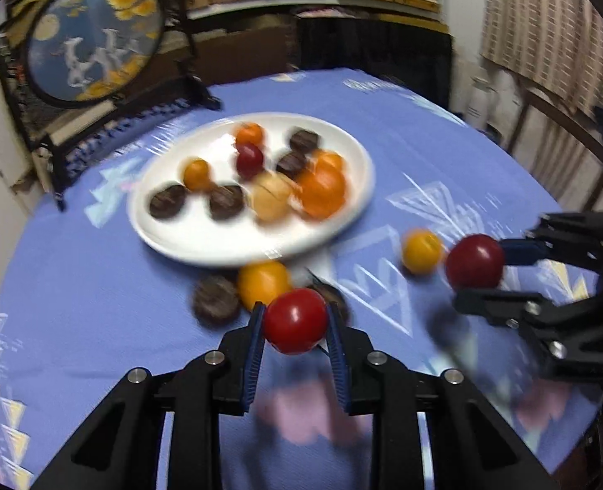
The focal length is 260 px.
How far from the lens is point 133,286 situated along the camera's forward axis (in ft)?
0.645

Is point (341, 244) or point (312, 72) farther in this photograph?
point (312, 72)

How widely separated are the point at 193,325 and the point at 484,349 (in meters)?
0.221

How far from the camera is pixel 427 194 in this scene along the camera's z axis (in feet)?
0.837

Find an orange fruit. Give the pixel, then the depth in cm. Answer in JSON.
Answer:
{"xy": [262, 283], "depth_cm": 16.2}

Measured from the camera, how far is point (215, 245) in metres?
0.213

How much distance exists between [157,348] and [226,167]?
0.216 meters

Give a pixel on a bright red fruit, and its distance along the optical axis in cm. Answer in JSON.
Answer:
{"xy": [295, 319], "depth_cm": 10.1}

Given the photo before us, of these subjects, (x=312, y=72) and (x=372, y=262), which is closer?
(x=372, y=262)

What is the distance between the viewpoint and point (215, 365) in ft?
0.237

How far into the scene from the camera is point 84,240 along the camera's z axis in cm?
24.1

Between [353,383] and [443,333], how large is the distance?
126mm

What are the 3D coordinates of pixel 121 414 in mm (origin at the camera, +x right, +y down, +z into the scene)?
(-52, 49, 48)

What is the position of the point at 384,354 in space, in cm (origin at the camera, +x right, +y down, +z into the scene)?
(2.8, 3.6, 7.7)

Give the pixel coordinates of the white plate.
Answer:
(198,247)

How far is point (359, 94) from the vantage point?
0.453 meters

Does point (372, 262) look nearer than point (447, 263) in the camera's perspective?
No

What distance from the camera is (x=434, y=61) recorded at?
1.154 metres

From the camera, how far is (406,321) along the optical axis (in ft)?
0.553

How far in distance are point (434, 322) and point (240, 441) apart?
156 mm
